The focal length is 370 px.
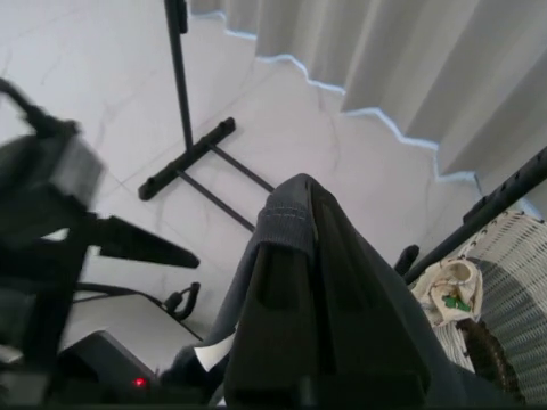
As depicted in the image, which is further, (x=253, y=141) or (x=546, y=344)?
(x=253, y=141)

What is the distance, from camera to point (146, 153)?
3.875 feet

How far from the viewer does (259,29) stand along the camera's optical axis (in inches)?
54.76

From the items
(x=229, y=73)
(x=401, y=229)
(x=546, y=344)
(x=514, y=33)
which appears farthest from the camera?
(x=229, y=73)

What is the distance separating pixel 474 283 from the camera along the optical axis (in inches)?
18.88

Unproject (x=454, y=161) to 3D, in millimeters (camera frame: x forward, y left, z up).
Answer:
(1199, -587, 143)

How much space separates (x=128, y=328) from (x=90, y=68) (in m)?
1.08

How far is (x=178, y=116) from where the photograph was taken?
4.179 feet

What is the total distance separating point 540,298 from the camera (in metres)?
0.73

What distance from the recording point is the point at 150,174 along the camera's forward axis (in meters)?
1.14

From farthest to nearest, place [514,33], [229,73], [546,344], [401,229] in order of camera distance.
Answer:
[229,73] → [401,229] → [514,33] → [546,344]

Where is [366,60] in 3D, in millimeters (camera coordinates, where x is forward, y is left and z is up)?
(1207, -304, 473)

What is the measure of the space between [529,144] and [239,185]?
84.7 centimetres

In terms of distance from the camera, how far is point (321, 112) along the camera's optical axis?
1362 mm

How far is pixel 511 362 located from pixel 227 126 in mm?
1006

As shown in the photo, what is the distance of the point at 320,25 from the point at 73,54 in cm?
92.5

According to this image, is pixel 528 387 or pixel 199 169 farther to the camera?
pixel 199 169

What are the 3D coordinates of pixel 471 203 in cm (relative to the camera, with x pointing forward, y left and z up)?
(122.4, -65.7, 0.6)

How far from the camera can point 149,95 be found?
4.303 ft

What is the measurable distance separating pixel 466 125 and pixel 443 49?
0.24m

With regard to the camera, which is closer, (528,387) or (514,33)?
(528,387)

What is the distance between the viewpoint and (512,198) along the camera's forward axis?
0.55 m

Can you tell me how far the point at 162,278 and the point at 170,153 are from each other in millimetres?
421
